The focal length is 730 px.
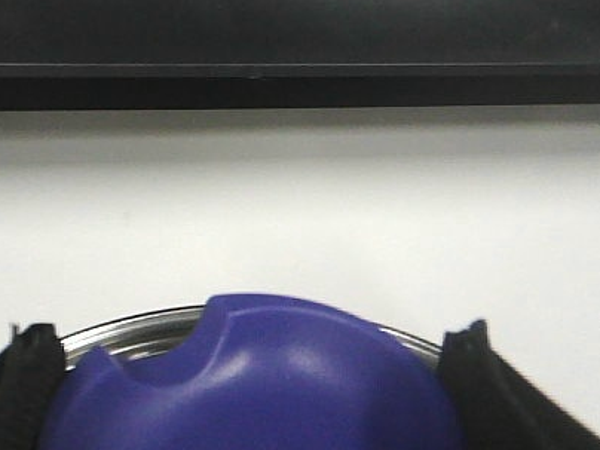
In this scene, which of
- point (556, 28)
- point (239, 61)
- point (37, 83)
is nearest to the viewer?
point (37, 83)

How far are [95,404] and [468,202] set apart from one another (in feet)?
1.277

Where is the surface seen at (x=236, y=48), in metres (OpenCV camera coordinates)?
(-0.031, -0.087, 0.354)

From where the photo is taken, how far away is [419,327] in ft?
1.608

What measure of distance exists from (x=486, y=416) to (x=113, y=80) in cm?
27.1

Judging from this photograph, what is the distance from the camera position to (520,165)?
0.473 m

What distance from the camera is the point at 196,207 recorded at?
0.426 metres

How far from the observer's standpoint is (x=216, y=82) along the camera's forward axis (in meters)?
0.340

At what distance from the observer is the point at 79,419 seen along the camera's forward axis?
10.7 cm

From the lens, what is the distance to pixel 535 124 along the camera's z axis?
0.468 m

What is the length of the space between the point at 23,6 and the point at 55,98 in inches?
1.84

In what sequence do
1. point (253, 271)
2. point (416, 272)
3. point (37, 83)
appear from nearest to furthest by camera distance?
1. point (37, 83)
2. point (253, 271)
3. point (416, 272)

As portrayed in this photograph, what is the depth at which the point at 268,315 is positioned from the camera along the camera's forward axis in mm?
124

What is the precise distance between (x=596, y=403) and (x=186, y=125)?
0.354 m

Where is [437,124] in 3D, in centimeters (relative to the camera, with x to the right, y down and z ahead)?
(8.4, -6.2, 45.1)

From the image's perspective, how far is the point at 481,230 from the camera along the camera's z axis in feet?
1.575

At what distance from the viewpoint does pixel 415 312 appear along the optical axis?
0.486m

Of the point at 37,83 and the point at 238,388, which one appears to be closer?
the point at 238,388

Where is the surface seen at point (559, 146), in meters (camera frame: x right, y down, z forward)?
(0.164, -0.051, 0.476)

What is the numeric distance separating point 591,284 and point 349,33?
261 mm

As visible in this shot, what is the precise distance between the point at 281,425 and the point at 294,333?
0.049ft

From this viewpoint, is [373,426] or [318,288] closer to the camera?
[373,426]

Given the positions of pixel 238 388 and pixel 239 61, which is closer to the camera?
pixel 238 388
